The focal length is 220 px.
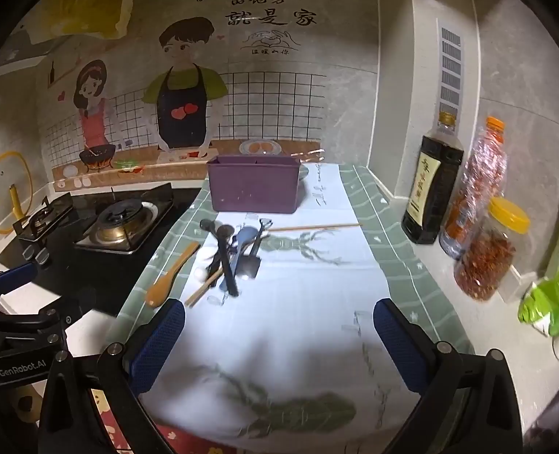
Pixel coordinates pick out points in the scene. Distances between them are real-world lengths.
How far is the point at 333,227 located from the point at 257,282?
20.5cm

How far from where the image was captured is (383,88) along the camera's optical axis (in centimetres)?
45.7

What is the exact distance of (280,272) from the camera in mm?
328

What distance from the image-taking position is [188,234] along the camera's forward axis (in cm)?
39.6

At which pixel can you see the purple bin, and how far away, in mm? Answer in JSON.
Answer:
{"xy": [254, 190], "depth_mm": 446}

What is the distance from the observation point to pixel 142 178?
2.071 ft

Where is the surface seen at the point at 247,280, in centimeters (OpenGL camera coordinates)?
(-4.6, -7.7, -31.2)

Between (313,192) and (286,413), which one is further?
(313,192)

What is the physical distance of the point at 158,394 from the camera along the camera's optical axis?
0.515 ft

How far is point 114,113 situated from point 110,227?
0.45m

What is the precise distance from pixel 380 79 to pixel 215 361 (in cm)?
69.1

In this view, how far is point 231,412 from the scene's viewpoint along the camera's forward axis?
15.6cm

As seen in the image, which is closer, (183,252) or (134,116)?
(183,252)

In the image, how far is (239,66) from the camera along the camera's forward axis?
472 mm

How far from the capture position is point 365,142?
574 mm

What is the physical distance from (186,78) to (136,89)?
178 millimetres

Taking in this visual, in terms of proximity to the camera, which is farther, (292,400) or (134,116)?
(134,116)

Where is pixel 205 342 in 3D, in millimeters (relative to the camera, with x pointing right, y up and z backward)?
(-85, -132, -223)
